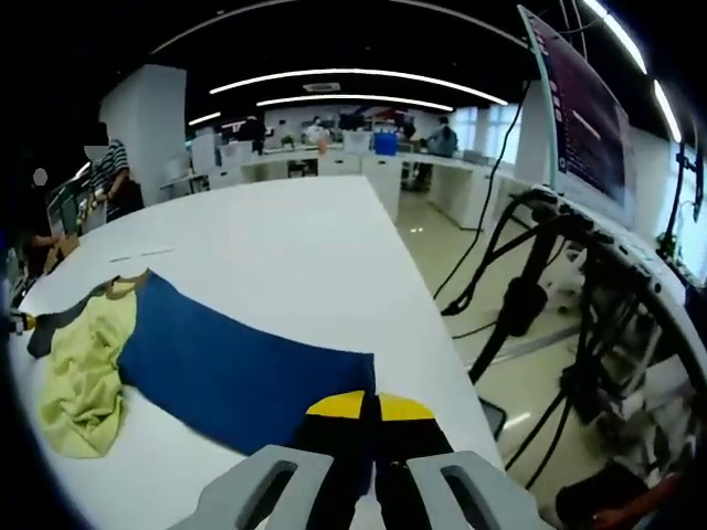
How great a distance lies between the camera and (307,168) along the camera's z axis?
13.213ft

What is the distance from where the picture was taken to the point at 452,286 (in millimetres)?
1654

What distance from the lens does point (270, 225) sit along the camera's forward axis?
445mm

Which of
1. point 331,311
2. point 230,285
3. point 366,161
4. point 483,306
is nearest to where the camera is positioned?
point 331,311

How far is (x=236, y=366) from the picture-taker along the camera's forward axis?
16.8 cm

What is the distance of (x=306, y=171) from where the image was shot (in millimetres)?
4061

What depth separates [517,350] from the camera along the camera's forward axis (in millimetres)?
1088

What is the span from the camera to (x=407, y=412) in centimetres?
8.5

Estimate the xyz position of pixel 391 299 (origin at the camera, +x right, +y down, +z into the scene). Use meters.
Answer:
(0.031, 0.020, 0.269)

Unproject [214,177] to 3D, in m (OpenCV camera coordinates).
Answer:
(-1.553, -1.087, 1.885)

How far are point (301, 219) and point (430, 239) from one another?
1.980 metres

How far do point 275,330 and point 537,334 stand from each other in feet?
5.079

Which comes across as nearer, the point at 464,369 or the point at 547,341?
the point at 464,369

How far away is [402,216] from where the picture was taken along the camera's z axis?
2.719 metres

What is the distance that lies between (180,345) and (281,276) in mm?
158

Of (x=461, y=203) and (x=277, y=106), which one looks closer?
(x=461, y=203)

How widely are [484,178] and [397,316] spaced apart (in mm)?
2670
